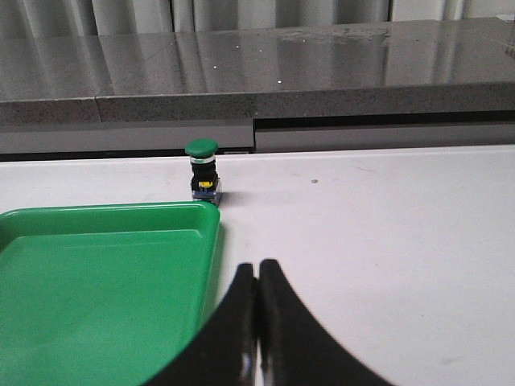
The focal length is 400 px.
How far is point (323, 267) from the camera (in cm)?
37.8
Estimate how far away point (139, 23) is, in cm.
117.1
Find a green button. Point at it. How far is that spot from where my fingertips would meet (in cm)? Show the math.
Where the fingertips would meet: pixel (265, 292), depth ≈ 11.7 cm
Green button: pixel (199, 148), depth ≈ 44.9 cm
Ahead = object depth - fingertip depth = 44.9 - 11.7 = 33.2 cm
Right of the fingertips ≈ -6.6 cm
Down from the fingertips ≈ -7.2 cm
Distance = √(ahead² + right² + down²) = √(33.2² + (-6.6)² + (-7.2)²) = 34.6 cm
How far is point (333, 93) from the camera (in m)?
0.551
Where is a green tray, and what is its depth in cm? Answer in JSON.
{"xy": [105, 285], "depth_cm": 37.1}
